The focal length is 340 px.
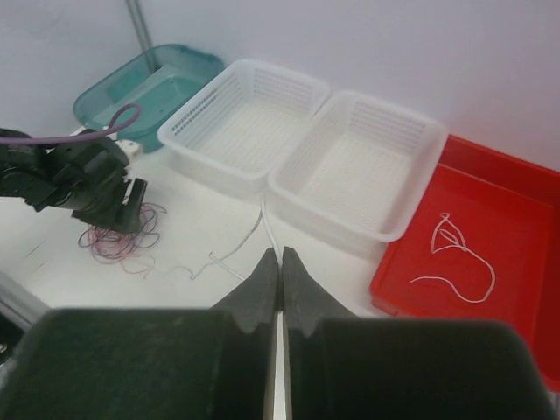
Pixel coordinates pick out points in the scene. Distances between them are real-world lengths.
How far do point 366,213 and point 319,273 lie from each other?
6.73 inches

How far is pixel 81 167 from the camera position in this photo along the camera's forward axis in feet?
1.541

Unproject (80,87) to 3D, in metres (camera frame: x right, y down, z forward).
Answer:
(-0.536, -0.338, 0.901)

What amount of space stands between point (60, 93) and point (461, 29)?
3.021ft

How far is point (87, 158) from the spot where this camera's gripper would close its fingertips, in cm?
42.7

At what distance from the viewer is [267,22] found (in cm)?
77.9

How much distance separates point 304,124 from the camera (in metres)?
0.733

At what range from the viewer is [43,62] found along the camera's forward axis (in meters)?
0.797

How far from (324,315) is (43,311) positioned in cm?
69.3

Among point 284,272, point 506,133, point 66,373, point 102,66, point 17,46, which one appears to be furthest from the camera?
point 102,66

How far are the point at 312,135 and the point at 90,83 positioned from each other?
64.2 centimetres

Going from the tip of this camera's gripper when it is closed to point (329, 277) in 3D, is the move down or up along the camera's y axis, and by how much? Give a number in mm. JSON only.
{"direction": "down", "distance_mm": 100}

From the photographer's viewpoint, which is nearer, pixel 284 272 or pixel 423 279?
pixel 284 272

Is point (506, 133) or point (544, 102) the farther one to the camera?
point (506, 133)

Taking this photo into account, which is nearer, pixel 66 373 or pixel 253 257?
pixel 66 373

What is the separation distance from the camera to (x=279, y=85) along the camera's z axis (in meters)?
0.870

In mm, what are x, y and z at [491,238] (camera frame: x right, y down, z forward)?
(424, 48, 682)

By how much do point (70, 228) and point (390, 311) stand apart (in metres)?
0.646

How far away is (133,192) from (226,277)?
0.738ft

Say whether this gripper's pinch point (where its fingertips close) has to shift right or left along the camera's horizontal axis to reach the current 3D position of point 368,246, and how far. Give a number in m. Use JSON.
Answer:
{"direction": "right", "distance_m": 0.171}

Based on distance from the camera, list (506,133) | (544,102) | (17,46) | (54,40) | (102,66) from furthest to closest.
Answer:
1. (102,66)
2. (54,40)
3. (17,46)
4. (506,133)
5. (544,102)

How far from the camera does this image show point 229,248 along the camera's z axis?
2.205ft

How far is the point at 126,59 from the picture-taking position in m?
0.992

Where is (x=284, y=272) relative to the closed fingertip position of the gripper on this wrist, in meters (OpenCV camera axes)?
(0.003, 0.000, -0.044)

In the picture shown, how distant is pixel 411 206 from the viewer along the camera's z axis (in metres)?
0.606

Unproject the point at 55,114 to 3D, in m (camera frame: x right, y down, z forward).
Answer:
(-0.580, -0.258, 0.869)

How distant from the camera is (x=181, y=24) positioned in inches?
35.87
